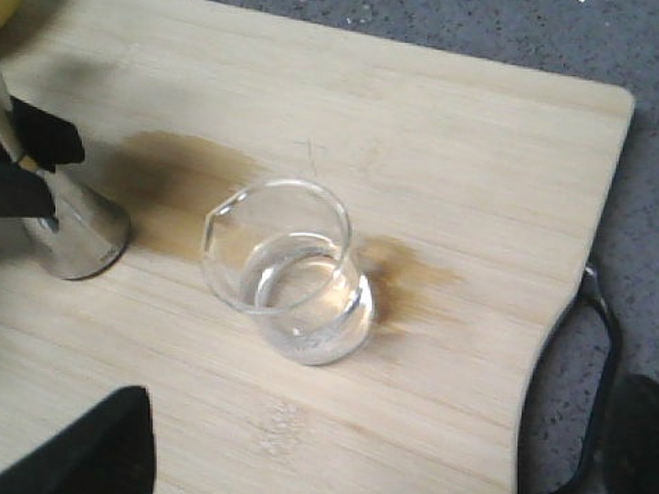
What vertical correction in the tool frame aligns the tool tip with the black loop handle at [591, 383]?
6.8 cm down.
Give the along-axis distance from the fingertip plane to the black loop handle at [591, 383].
12.2 cm.
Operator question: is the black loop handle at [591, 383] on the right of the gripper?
Yes.
